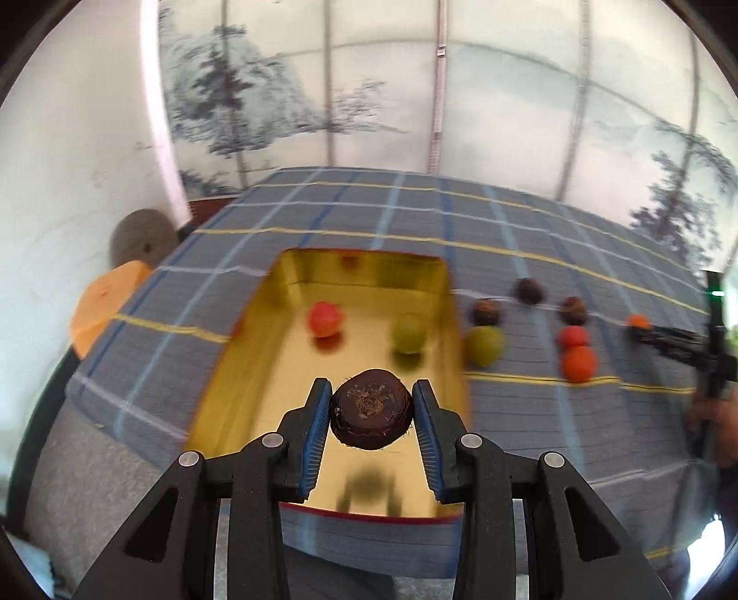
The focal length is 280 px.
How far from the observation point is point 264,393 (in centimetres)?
22.4

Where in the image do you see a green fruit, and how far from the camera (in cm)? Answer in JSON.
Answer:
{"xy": [408, 333], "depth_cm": 23.6}

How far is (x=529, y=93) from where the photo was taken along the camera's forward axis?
60.0 centimetres

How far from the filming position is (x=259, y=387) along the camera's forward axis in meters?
0.227

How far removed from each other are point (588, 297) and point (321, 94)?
1.183 m

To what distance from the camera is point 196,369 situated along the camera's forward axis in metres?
0.237

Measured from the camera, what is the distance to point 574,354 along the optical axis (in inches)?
8.63

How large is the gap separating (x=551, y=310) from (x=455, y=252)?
6.02 inches

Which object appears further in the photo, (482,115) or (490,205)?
(482,115)

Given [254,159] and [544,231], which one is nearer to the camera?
[544,231]

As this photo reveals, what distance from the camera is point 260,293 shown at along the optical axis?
0.817ft

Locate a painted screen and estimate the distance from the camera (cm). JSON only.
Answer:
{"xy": [415, 93], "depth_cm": 73.9}

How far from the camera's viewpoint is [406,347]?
23.9cm

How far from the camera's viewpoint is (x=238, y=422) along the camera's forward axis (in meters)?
0.201

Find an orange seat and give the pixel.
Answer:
(111, 305)

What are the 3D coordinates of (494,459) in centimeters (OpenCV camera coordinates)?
(3.4, 4.0, 6.4)

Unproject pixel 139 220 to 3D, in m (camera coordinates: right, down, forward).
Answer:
(-1.224, -0.487, 1.081)

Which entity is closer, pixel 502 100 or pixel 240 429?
pixel 240 429

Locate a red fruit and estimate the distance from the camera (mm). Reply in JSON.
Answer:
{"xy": [325, 320], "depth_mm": 252}

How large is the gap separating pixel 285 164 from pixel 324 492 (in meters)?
1.345

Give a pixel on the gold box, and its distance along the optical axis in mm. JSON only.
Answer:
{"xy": [240, 351], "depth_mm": 218}

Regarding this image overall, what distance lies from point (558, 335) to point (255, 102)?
4.592ft

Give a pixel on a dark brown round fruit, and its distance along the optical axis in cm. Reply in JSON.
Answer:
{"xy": [371, 409], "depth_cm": 10.1}
